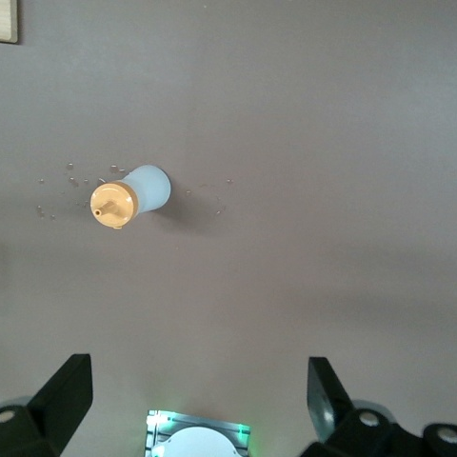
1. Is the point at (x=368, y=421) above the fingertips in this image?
no
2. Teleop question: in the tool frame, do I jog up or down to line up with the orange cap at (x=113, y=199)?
up
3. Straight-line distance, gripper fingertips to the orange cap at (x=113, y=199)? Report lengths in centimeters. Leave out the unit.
31
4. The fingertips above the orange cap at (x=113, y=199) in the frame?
no
